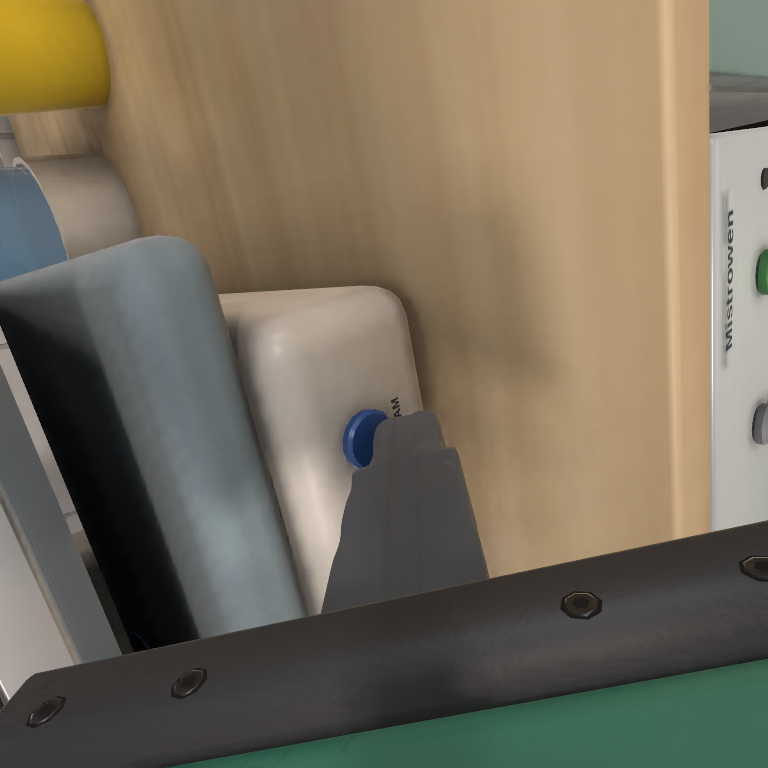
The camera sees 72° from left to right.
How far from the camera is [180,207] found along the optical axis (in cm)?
32.1

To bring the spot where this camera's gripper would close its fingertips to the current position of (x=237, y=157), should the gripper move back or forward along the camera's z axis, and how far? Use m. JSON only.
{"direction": "forward", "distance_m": 0.074}

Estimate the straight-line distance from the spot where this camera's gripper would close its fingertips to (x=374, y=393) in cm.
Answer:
2.3

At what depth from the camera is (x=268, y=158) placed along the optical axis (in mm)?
241

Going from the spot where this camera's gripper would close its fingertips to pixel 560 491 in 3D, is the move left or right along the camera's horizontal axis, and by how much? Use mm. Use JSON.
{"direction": "right", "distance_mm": 51}

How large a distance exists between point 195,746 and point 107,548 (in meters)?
0.315

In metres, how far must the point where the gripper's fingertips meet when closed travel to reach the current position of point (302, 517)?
0.046

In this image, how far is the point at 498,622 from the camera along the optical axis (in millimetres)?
64

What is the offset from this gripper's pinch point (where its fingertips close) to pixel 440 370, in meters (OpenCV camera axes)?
(0.012, -0.027, 0.022)

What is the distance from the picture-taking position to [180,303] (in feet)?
0.492

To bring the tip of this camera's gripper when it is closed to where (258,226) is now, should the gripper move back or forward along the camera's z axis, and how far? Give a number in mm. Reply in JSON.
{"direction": "forward", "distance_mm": 82}

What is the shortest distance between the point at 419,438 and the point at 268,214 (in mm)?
155

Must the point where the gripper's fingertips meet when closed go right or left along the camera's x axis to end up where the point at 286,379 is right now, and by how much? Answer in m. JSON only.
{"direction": "left", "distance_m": 0.041}

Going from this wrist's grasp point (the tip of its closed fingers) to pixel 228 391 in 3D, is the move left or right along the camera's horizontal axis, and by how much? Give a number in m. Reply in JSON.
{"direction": "left", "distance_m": 0.058}

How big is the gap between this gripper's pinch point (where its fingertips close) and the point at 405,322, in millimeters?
47

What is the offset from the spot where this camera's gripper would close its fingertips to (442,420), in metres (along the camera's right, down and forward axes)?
(0.014, -0.007, 0.031)

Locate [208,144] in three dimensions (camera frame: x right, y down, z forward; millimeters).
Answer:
(-91, -124, 274)

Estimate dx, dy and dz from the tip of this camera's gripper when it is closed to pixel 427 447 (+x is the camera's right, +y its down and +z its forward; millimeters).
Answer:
(2, -4, -37)

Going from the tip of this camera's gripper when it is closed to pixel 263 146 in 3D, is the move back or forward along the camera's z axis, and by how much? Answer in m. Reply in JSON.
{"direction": "forward", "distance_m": 0.056}

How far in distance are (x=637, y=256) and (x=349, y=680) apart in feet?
0.411
